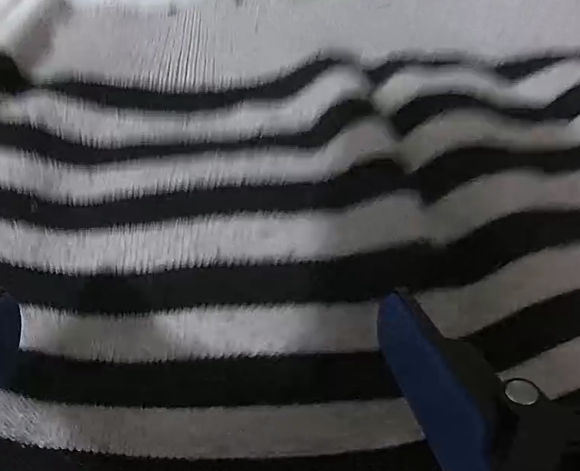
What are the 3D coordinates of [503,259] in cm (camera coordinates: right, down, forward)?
(6.7, 0.9, 13.7)

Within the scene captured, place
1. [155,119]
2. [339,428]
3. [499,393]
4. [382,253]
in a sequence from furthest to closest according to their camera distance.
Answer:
[155,119]
[382,253]
[339,428]
[499,393]

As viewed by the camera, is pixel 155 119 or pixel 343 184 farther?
pixel 155 119

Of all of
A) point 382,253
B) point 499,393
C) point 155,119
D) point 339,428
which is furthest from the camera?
point 155,119

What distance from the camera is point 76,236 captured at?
15.2 cm

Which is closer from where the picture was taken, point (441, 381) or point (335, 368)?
point (441, 381)

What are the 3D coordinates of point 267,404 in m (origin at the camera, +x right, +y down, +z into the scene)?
(-0.005, 0.046, 0.123)

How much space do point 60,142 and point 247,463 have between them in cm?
13.3

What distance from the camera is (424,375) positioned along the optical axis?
3.81 inches

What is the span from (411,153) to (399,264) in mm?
41

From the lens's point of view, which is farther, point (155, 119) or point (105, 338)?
point (155, 119)

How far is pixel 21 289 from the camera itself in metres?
0.14

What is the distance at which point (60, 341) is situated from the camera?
13.0 cm

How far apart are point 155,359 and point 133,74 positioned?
12.2 cm

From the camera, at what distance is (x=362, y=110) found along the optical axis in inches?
6.33

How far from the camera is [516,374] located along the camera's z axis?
12.1cm

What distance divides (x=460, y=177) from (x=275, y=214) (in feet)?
0.20

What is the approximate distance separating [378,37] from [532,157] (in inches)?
3.82

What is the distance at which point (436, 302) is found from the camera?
0.14 metres

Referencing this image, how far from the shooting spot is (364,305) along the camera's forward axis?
5.34 inches

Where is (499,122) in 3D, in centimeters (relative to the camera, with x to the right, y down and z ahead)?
(8.2, -4.0, 16.6)

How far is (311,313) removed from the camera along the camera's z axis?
0.14m

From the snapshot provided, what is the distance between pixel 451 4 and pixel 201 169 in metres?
0.17
